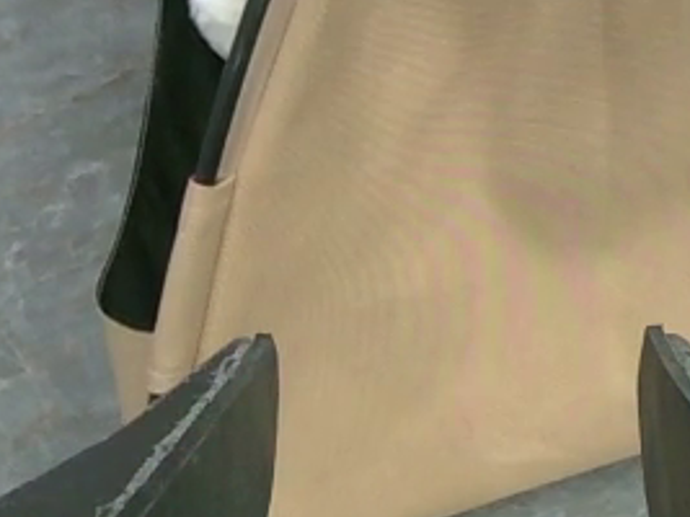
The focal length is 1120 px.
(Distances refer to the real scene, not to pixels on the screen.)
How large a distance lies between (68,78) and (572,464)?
340 millimetres

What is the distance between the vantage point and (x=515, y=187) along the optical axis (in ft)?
1.325

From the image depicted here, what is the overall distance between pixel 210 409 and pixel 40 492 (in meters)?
0.022

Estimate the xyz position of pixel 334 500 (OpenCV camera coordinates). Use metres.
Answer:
(-0.003, 0.092, 0.434)

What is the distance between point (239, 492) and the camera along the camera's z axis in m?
0.126

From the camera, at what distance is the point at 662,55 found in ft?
1.276

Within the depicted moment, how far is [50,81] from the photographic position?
0.612 meters

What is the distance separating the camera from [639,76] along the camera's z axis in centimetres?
39.1

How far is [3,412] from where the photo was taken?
1.644ft

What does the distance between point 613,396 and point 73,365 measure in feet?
0.785

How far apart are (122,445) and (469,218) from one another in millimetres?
306

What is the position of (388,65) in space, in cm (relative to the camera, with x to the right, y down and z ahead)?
(1.5, -6.2, 35.9)

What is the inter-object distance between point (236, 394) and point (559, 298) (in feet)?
1.041

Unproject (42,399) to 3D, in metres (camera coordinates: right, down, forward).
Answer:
(-0.129, 0.061, 0.506)

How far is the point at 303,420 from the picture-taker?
41.1 cm

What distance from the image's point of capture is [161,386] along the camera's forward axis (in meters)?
0.352

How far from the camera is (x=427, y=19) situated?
35.8 cm
